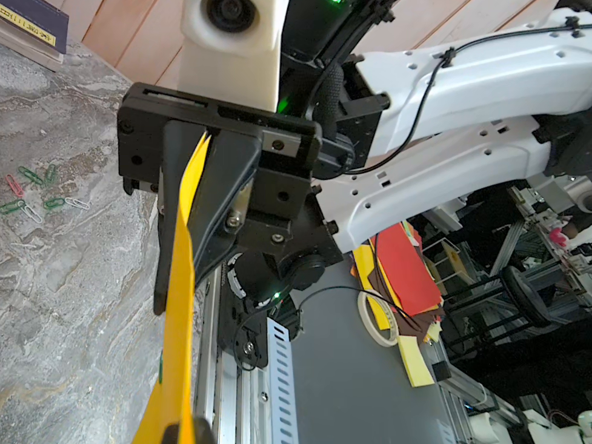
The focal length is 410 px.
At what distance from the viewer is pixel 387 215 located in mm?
456

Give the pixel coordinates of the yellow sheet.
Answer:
[180, 275]

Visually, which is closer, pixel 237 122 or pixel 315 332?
pixel 237 122

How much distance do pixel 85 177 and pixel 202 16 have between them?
1.055 feet

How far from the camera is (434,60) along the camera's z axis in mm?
347

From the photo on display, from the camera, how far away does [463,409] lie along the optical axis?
0.837m

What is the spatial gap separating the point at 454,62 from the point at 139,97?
257mm

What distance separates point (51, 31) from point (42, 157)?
0.190 metres

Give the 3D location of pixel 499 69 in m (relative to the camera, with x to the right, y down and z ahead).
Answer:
(0.143, -0.107, 0.349)

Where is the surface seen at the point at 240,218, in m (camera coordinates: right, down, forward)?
(-0.026, -0.001, 0.180)

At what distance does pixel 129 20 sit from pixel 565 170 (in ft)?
1.835

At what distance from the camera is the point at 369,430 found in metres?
0.576

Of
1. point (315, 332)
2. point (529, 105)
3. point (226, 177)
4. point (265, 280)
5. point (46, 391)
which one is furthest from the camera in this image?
point (315, 332)

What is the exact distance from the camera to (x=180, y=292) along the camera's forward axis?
9.6 centimetres

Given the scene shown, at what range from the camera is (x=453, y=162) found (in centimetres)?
44.3

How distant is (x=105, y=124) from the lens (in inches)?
18.68

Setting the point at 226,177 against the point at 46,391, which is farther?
the point at 46,391

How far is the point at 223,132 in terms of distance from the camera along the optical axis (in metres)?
0.182
